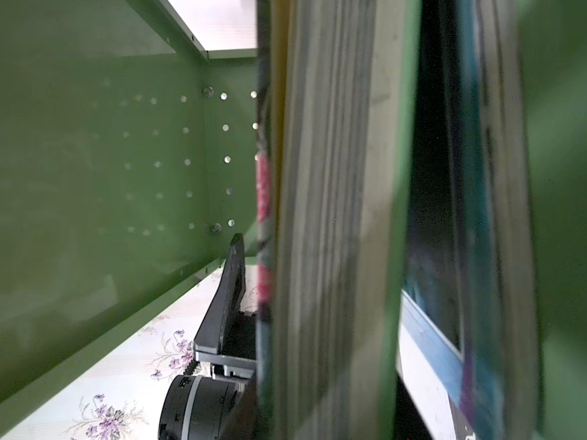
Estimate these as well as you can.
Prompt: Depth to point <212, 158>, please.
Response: roughly 0.344 m

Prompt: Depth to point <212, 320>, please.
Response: roughly 0.280 m

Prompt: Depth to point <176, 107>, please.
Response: roughly 0.284 m

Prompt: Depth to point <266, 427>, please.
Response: roughly 0.070 m

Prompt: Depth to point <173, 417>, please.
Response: roughly 0.320 m

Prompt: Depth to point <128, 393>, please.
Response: roughly 0.856 m

